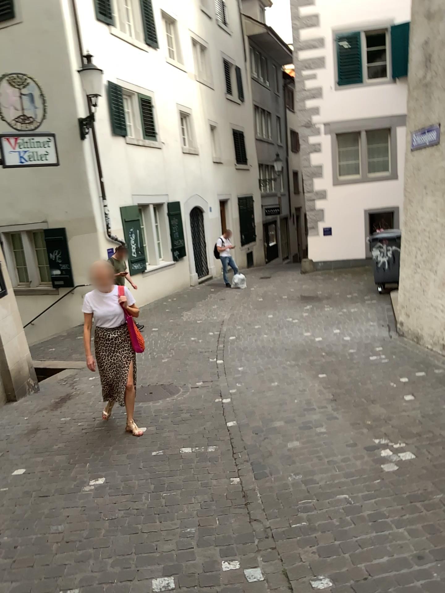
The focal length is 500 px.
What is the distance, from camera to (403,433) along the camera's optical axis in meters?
3.80

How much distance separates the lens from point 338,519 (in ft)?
9.06

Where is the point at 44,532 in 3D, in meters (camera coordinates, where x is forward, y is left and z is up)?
(2.90, 1.05, -1.40)

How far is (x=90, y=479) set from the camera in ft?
11.7

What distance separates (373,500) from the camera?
9.51ft

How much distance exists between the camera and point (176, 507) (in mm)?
3084

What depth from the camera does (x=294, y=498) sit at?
306 centimetres

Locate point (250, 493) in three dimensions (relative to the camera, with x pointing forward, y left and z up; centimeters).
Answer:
(319, -17, -128)

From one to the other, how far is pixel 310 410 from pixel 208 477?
1463mm

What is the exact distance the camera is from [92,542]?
2.76m

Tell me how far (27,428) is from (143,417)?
3.75 feet

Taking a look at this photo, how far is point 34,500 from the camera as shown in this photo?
3330mm

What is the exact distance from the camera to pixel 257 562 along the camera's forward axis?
2469 millimetres

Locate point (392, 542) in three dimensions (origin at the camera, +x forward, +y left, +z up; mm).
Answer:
(2488, -846, -1244)
